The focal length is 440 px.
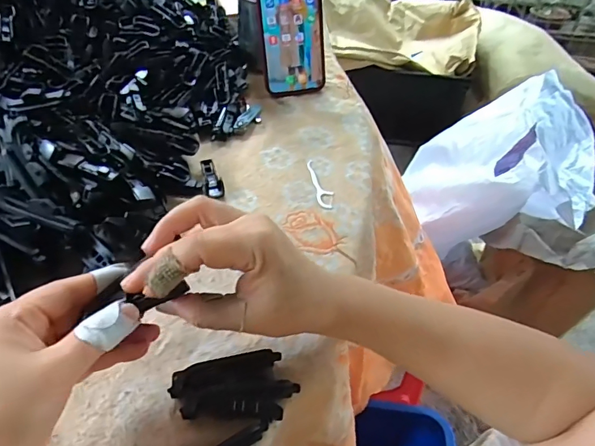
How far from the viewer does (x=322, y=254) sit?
37.9 centimetres

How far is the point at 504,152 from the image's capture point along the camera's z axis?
754 mm

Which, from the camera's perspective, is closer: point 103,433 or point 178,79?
point 103,433

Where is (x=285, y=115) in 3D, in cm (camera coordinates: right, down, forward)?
(-1.5, -12.7, 51.9)

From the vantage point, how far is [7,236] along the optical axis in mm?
331

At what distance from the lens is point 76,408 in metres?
0.287

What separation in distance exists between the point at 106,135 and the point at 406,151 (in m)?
1.420

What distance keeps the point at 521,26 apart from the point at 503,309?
51.47 inches

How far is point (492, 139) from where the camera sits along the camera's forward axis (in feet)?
2.641

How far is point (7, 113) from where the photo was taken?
1.368ft

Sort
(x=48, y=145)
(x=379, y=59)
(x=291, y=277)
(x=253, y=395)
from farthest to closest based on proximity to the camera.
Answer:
(x=379, y=59) → (x=48, y=145) → (x=253, y=395) → (x=291, y=277)

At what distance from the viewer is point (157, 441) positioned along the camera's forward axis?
0.275 metres

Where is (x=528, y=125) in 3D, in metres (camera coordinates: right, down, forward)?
(0.375, -0.159, 0.714)

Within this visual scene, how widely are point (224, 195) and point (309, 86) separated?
0.684 ft

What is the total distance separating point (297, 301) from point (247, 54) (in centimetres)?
42.5

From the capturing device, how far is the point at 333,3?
1.758m

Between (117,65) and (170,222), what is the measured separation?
30.2cm

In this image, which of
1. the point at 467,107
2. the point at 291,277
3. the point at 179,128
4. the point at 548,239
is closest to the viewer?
the point at 291,277

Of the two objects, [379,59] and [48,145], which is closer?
[48,145]

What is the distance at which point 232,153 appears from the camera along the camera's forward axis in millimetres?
470

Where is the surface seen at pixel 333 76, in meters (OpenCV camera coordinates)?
(0.048, -0.195, 0.585)

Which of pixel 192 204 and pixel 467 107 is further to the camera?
pixel 467 107

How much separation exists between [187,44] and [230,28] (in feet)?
0.402
